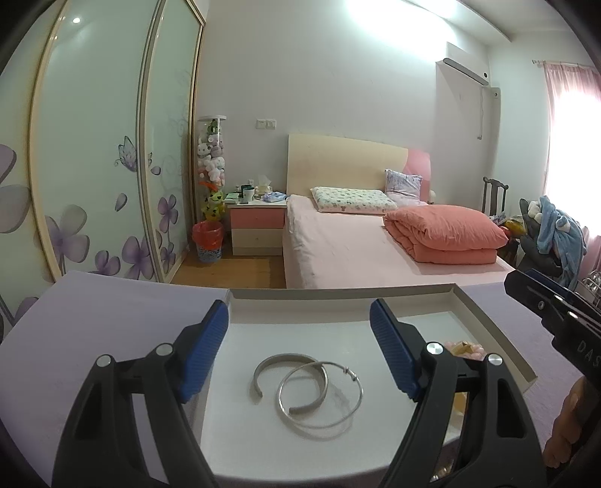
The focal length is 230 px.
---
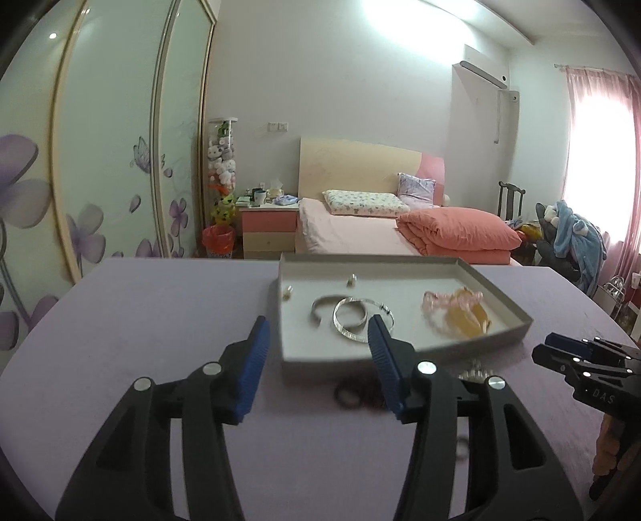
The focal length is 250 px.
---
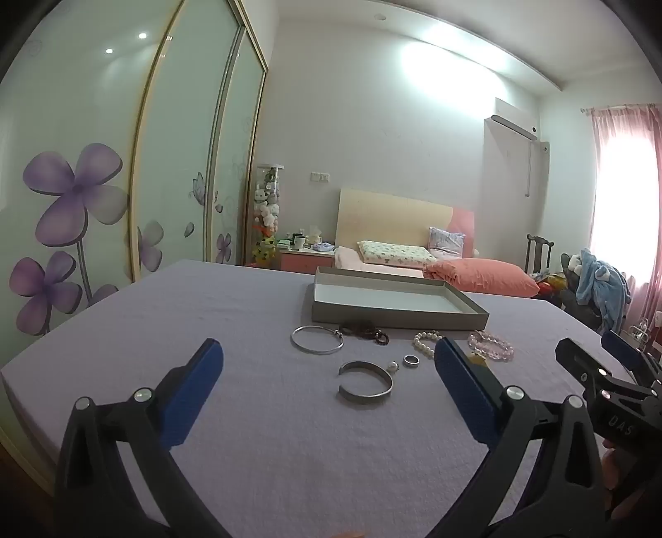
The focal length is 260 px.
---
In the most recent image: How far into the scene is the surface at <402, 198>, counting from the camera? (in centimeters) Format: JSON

{"value_cm": 235.6}

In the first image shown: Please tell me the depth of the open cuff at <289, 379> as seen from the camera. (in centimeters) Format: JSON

{"value_cm": 18.9}

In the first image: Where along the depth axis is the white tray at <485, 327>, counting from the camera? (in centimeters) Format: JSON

{"value_cm": 21.7}

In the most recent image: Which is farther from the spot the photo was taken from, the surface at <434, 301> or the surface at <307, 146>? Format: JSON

{"value": "surface at <307, 146>"}

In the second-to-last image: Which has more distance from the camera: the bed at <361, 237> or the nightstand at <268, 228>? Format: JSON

{"value": "nightstand"}

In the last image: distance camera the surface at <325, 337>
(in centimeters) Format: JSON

{"value_cm": 35.7}

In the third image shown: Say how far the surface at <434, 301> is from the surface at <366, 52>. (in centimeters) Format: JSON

{"value_cm": 279.6}

